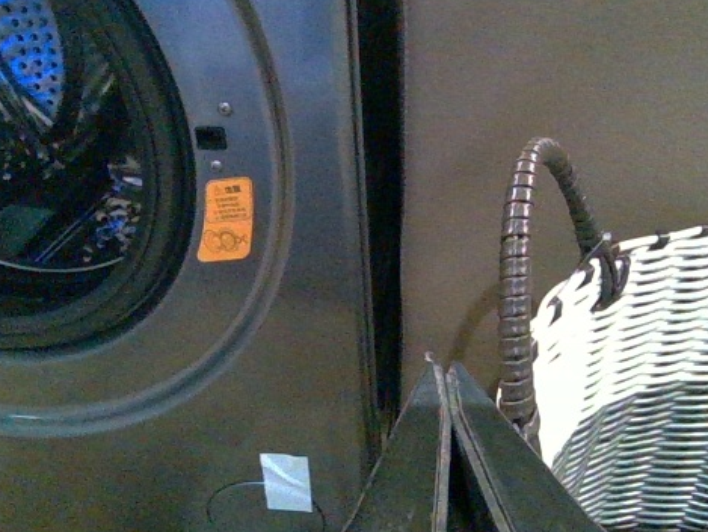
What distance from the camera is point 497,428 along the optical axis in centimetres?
8.2

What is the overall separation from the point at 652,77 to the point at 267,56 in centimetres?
21.3

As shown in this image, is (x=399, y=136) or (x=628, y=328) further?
(x=399, y=136)

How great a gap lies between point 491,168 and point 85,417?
1.247 ft

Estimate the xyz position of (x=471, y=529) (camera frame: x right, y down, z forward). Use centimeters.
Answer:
(1.5, 3.4, 7.7)

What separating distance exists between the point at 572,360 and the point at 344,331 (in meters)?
0.17

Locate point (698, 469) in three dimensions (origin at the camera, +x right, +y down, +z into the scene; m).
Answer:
(0.249, 0.147, 0.428)

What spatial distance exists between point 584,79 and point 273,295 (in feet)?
0.78

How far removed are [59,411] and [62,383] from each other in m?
0.03

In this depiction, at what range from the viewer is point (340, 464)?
1.618 ft

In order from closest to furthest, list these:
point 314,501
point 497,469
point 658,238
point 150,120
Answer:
1. point 497,469
2. point 658,238
3. point 150,120
4. point 314,501

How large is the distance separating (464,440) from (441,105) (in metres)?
0.30

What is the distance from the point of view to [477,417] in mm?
84

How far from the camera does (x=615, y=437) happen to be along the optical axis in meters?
0.40

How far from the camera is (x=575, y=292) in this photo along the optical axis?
27.6 cm

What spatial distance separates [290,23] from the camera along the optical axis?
12.27 inches

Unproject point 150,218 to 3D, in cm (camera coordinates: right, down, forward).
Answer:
(-13.2, -3.1, 39.4)

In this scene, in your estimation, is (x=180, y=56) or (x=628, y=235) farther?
(x=628, y=235)

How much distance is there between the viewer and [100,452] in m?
0.52

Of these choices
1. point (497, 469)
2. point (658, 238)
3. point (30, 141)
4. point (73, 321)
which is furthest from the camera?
point (30, 141)

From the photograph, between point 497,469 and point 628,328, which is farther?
point 628,328

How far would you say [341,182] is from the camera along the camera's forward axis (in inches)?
14.18

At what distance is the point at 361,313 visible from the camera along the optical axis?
1.366 feet
